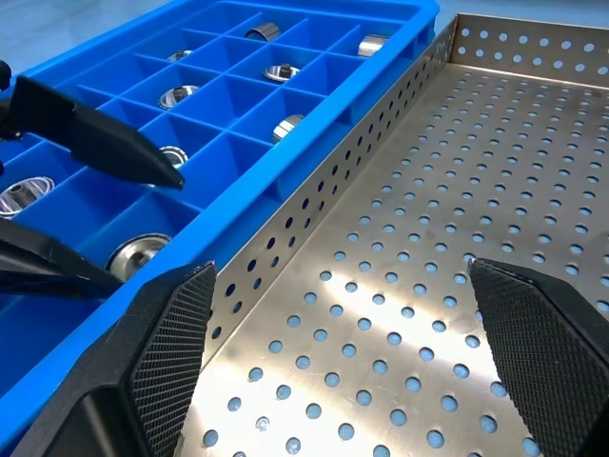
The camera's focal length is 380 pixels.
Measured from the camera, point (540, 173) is 9.9 inches away.
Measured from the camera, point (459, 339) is 7.1 inches away.
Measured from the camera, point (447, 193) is 9.6 inches away.
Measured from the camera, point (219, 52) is 13.0 inches away.
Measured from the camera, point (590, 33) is 11.4 inches away.
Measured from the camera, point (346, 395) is 6.6 inches away.
